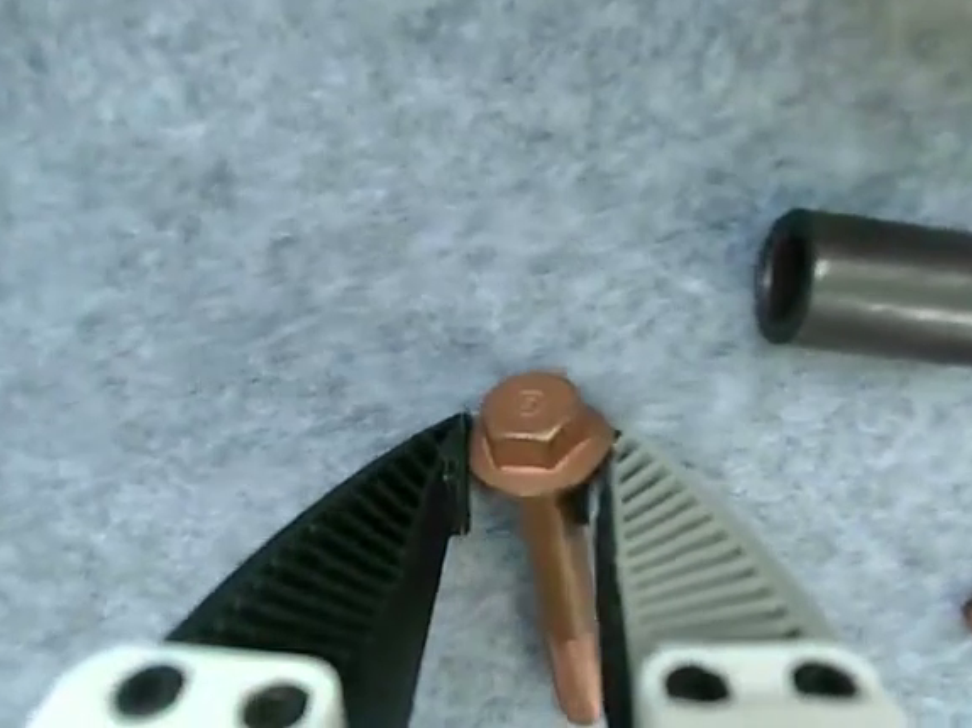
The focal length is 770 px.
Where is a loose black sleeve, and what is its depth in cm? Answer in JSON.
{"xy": [903, 293], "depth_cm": 10.9}
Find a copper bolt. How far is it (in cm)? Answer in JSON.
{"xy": [546, 512], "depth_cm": 11.8}
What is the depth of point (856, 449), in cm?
13.6
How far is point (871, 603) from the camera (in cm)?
15.5
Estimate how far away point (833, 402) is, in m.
0.132
